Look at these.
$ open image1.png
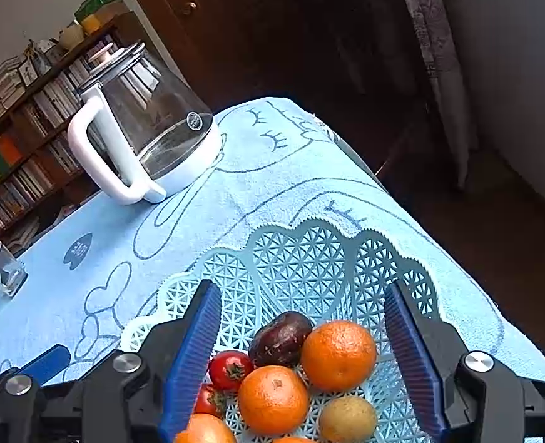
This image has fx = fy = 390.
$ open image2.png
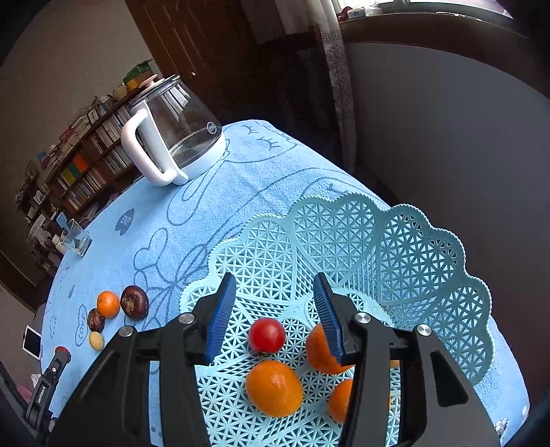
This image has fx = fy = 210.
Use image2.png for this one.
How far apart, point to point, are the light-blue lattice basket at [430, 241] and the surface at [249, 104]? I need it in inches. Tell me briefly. Approximately 71.7 inches.
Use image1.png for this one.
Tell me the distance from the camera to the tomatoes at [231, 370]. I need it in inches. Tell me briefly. Around 8.7 inches.
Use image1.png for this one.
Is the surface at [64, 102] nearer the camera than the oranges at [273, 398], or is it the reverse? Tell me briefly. That's the oranges at [273, 398].
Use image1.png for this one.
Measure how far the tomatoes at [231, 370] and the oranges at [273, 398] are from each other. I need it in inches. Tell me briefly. approx 1.8 inches
